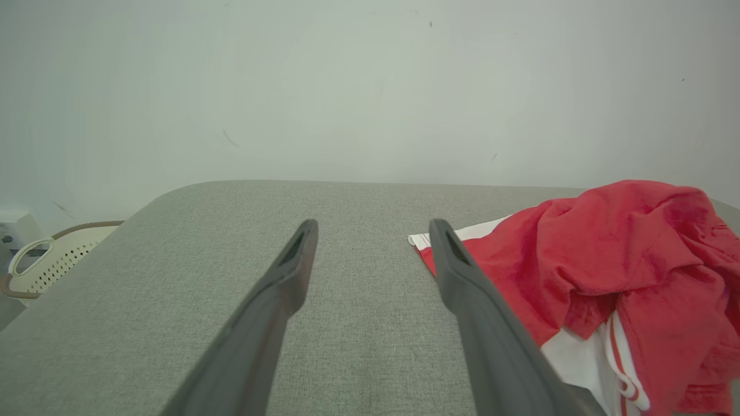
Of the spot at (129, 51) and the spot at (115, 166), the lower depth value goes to the spot at (129, 51).
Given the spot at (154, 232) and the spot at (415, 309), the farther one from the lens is the spot at (154, 232).
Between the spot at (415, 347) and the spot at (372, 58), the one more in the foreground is the spot at (415, 347).
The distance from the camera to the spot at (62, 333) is 0.206 meters.
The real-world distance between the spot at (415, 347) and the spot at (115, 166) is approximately 0.704 meters.
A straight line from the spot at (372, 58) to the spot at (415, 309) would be 0.443 meters long.
